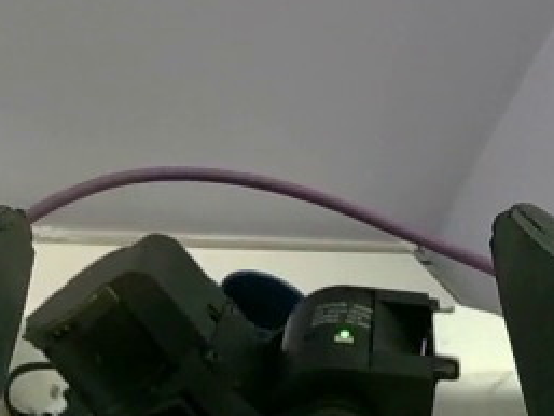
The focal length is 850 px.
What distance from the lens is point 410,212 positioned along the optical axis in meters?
1.140

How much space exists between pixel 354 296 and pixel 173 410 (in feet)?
0.300

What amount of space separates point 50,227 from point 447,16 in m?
0.497

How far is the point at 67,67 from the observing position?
0.778 m

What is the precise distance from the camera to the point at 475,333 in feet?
1.178

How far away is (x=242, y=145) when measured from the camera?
0.934 meters

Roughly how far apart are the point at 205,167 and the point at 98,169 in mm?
122

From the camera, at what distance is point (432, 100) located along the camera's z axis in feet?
3.373

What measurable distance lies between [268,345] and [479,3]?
0.704 metres

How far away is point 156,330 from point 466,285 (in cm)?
86.1

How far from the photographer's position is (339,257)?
1056 mm

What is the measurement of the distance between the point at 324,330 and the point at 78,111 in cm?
52.5

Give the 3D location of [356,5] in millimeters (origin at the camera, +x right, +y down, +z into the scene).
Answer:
(85, -217, 885)

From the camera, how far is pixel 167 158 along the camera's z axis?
0.896m

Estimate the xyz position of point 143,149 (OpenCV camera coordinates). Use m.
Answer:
(-0.138, -0.061, 0.875)

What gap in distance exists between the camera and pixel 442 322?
1.204 ft

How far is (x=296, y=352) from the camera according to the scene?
34.6 centimetres

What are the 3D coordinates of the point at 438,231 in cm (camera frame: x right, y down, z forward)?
(22.8, 3.2, 119.4)
